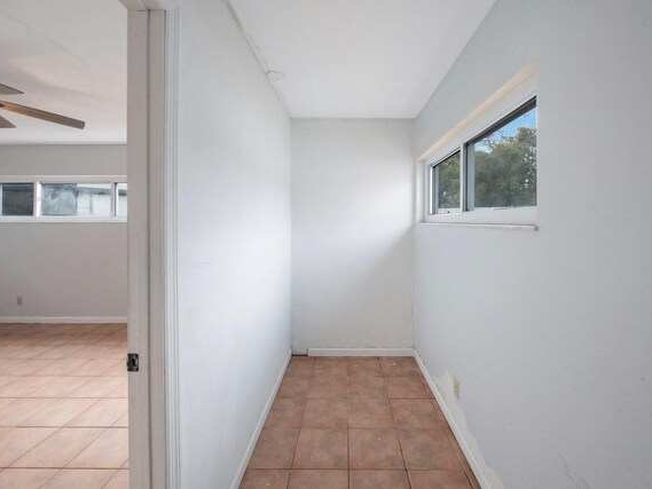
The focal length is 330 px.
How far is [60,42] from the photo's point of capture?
2.06 m

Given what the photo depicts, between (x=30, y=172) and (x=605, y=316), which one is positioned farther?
(x=30, y=172)

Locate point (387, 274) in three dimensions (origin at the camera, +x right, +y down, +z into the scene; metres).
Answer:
(0.62, 0.30, 3.30)

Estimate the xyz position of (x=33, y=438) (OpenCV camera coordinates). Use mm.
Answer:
(-1802, 1197, 2125)

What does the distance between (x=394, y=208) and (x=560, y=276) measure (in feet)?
7.46

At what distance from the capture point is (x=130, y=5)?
3.38 ft

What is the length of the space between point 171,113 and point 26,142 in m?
4.85

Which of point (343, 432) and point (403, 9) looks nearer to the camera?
point (403, 9)

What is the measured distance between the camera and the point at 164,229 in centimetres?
105

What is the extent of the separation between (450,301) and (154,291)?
1790mm

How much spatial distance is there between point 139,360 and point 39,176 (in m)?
4.97

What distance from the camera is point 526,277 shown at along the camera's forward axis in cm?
126

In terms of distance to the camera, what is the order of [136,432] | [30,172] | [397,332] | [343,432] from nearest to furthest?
1. [136,432]
2. [343,432]
3. [397,332]
4. [30,172]

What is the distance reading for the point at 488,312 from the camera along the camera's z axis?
1.60 meters

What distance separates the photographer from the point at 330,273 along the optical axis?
3321 millimetres

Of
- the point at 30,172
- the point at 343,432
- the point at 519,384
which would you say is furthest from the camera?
the point at 30,172

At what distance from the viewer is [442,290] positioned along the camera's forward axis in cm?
237

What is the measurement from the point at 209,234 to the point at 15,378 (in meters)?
2.94

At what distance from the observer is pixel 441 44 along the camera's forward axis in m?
1.90

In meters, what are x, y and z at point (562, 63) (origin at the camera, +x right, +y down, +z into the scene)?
(0.76, -0.59, 1.05)

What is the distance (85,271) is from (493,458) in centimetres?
505

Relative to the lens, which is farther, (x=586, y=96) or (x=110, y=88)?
(x=110, y=88)

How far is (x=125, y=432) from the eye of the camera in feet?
7.11
